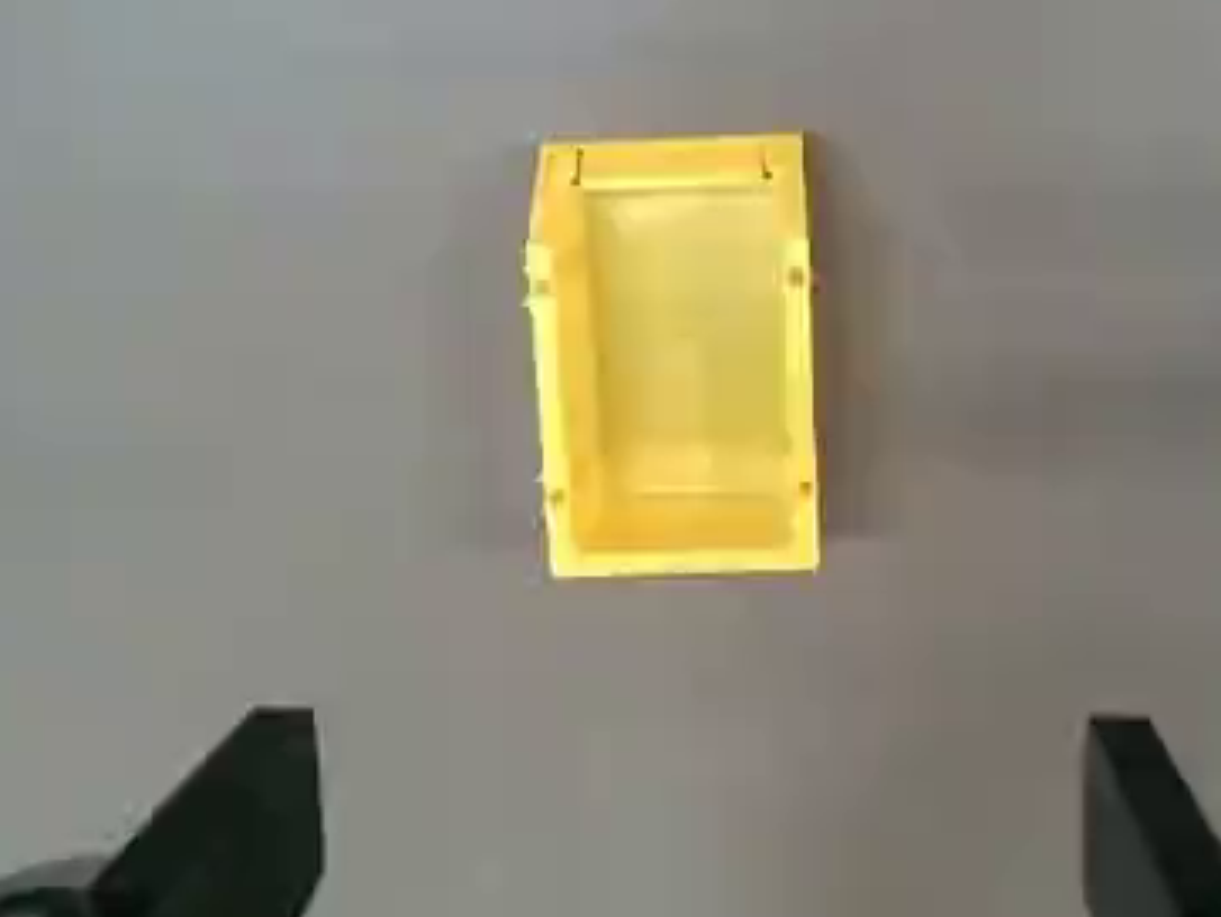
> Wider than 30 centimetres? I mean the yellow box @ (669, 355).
No
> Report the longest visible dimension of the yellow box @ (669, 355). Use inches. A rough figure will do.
7 inches, roughly.
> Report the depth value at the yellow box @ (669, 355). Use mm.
Around 607 millimetres.
